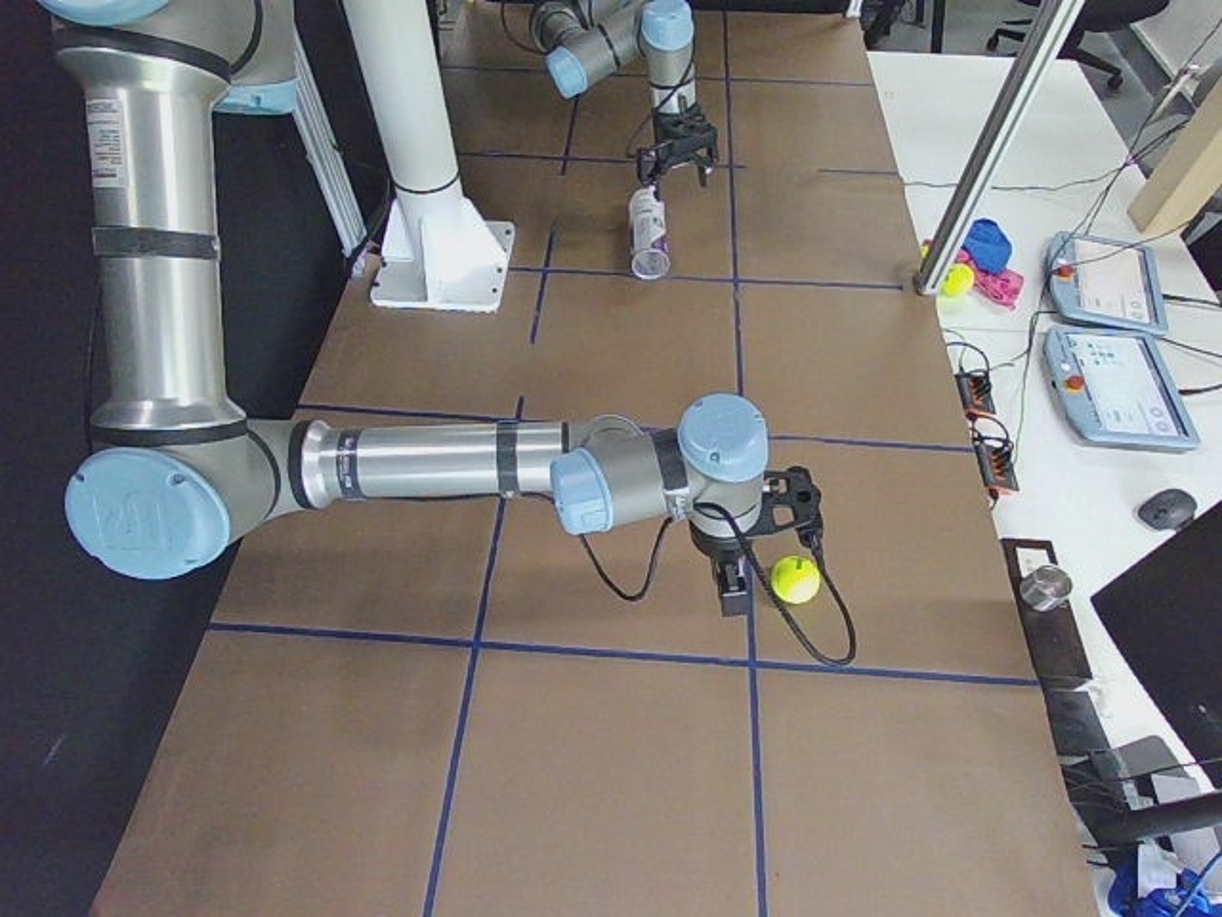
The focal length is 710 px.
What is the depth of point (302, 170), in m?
1.359
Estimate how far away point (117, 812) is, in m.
1.015
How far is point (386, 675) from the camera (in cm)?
99.8
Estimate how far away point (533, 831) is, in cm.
88.4
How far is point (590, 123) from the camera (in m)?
1.801
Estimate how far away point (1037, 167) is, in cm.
187.1
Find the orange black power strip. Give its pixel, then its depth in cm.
(995, 457), 128.6 cm
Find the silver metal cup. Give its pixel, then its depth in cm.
(1043, 587), 108.0 cm
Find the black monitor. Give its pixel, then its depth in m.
(1165, 610), 0.883 m
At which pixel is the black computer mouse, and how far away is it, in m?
(1171, 507), 1.243 m
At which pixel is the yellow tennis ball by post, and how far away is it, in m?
(959, 277), 1.552 m
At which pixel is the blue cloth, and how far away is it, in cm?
(988, 245), 165.8 cm
